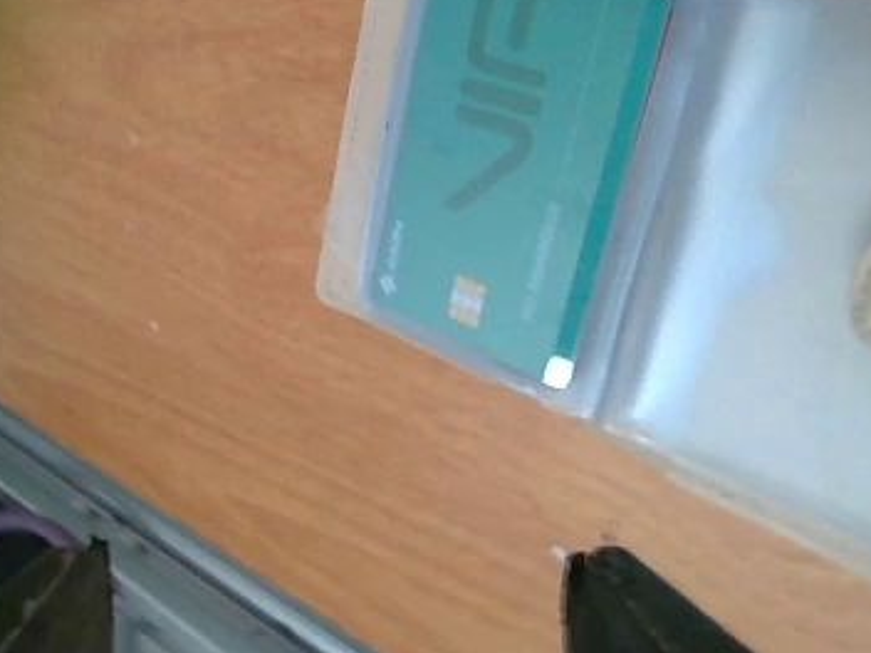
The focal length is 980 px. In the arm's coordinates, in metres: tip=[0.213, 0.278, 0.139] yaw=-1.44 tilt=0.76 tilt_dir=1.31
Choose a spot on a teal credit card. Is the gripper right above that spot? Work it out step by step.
Teal credit card: pixel (533, 55)
Where the gripper would land: (759, 343)
Offset right in the image: about -0.047 m
Offset up in the image: about 0.054 m
Image right, in the arm's axes = (cos(yaw), sin(yaw)) = (cos(-1.44), sin(-1.44)) = (0.130, -0.991)
Image up, in the arm's axes = (-sin(yaw), cos(yaw)) = (0.991, 0.130)
Move = offset right * image right + offset up * image up = -0.047 * (0.130, -0.991) + 0.054 * (0.991, 0.130) = (0.047, 0.054) m
Target = tip + move = (0.213, 0.278) + (0.047, 0.054) = (0.260, 0.332) m
Distance to move = sqrt(0.047^2 + 0.054^2) = 0.072 m
Lined up (within 0.02 m)? 0.072 >= 0.02, so no
